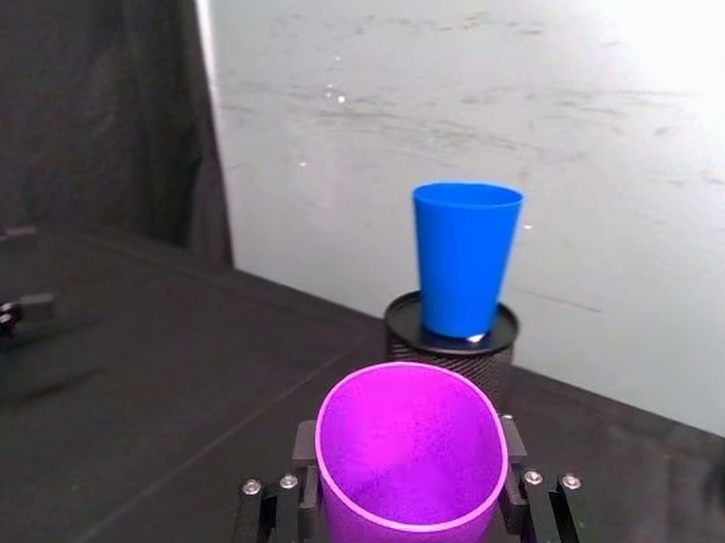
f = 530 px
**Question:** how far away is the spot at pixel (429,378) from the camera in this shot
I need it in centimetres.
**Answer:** 16.2 cm

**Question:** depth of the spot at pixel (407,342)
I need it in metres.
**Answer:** 0.310 m

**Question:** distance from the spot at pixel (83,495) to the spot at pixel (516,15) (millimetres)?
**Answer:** 647 mm

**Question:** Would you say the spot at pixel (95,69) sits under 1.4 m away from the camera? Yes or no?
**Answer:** yes

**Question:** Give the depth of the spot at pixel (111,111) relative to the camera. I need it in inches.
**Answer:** 33.3 in

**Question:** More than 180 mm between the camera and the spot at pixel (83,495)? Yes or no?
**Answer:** yes

